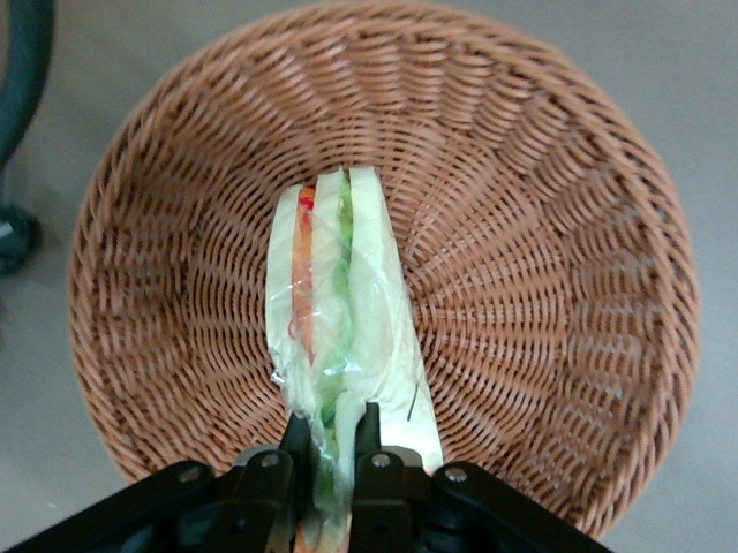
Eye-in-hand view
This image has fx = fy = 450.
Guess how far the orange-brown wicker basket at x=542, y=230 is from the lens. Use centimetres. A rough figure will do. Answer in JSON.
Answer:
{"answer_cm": 23}
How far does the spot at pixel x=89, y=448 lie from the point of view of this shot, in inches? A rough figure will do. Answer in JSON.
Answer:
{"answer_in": 12}
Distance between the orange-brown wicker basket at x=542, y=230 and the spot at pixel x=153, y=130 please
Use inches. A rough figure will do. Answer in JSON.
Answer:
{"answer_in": 8}
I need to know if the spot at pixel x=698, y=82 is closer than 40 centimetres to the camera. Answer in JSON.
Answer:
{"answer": true}
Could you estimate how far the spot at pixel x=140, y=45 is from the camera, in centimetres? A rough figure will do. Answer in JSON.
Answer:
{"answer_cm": 25}
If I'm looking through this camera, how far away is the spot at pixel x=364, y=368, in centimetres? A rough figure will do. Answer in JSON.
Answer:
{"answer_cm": 15}
